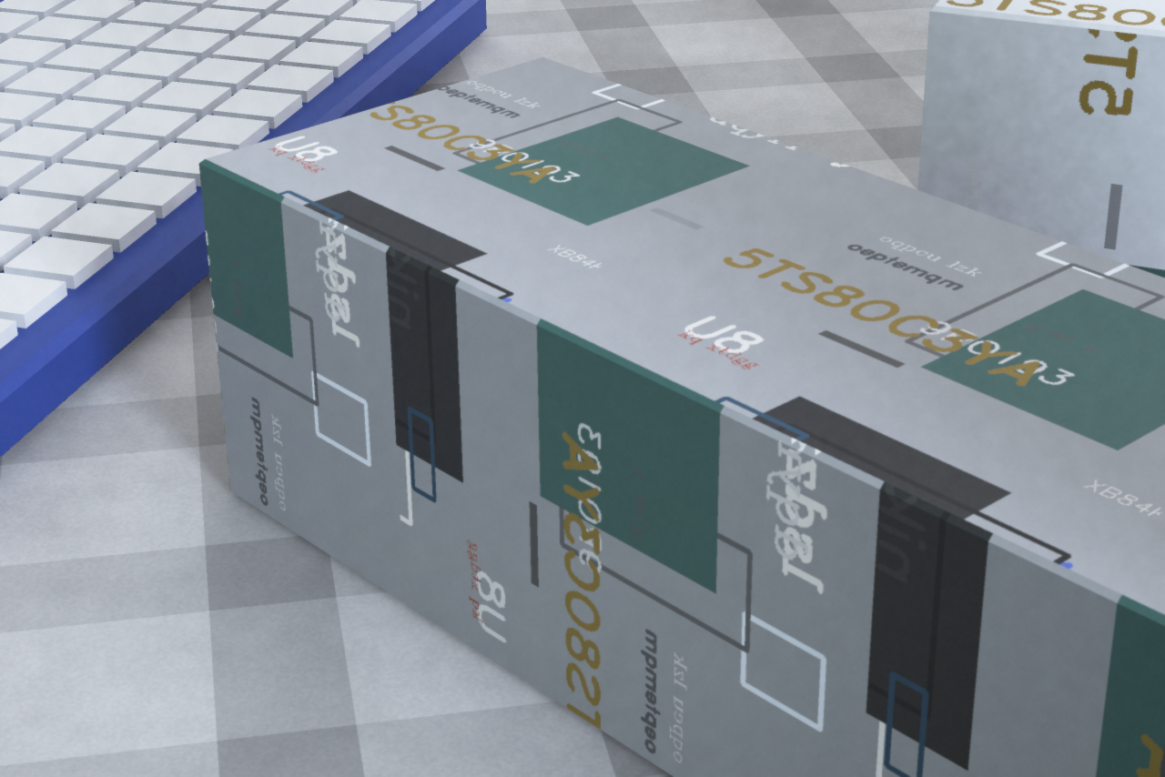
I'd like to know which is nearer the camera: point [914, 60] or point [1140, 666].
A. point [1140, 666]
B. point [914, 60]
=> A
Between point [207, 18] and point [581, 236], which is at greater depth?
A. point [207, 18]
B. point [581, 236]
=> A
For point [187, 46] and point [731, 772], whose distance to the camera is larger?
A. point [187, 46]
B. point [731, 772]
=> A
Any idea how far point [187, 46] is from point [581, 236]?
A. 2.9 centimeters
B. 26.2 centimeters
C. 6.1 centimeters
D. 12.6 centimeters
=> B
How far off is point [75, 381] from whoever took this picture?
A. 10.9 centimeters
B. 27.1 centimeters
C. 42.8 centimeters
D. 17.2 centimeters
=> C
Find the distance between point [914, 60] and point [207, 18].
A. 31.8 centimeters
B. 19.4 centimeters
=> B
